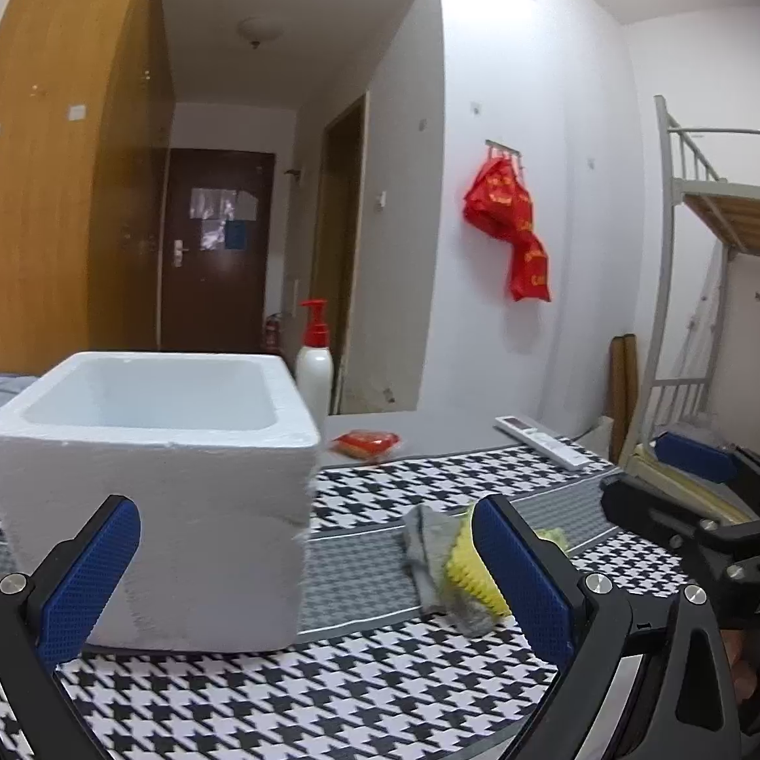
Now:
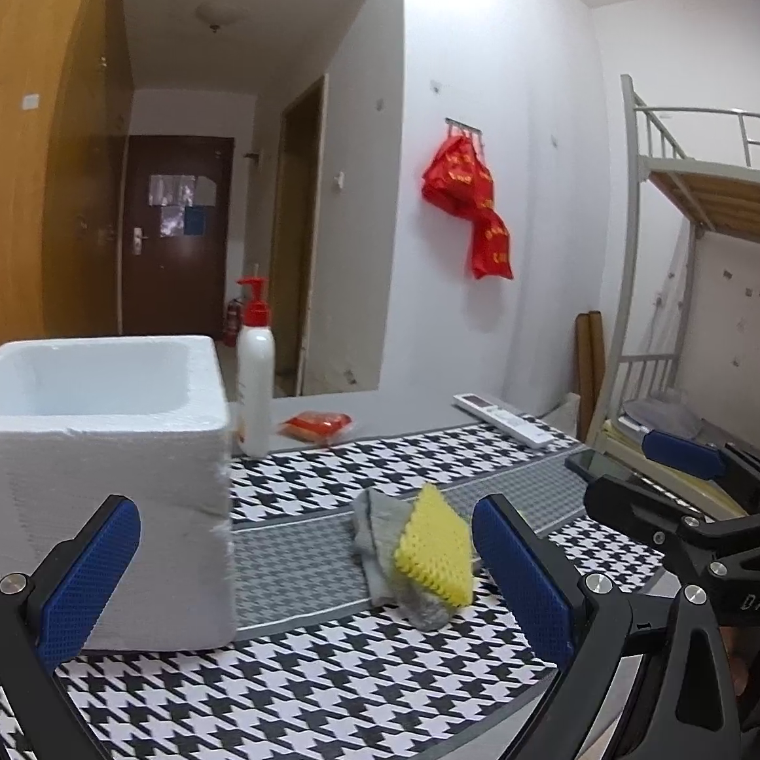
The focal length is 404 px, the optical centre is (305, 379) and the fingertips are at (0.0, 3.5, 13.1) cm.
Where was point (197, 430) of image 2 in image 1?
[293, 446]
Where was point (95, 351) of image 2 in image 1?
[169, 365]
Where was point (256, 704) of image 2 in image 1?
[316, 702]
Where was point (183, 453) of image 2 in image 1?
[279, 468]
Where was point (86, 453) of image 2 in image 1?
[188, 465]
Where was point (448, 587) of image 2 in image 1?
[494, 596]
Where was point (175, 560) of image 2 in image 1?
[255, 565]
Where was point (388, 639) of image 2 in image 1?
[437, 644]
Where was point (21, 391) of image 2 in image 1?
[91, 400]
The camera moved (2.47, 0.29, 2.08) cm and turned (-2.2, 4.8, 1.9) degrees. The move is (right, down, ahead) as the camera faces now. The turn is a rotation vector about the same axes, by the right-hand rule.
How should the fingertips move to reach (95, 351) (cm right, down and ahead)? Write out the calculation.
Same point in image 1: (169, 365)
Lens distortion: too large to triangulate
Estimated depth ≈ 28.0 cm
Right of the camera ≈ -16.1 cm
Down from the camera ≈ -2.2 cm
Offset = (right, down, depth) - fingertips = (-16.1, -2.2, 28.0) - (0.0, 3.5, 13.1) = (-16.1, -5.7, 14.9) cm
Would closing now pinch that exact spot? no
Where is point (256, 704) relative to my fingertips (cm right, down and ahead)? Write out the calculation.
Same point in image 1: (316, 702)
Lens distortion: too large to triangulate
Estimated depth ≈ 17.4 cm
Right of the camera ≈ -2.8 cm
Down from the camera ≈ 18.6 cm
Offset = (right, down, depth) - fingertips = (-2.8, 18.6, 17.4) - (0.0, 3.5, 13.1) = (-2.8, 15.1, 4.3) cm
Would closing now pinch that exact spot? no
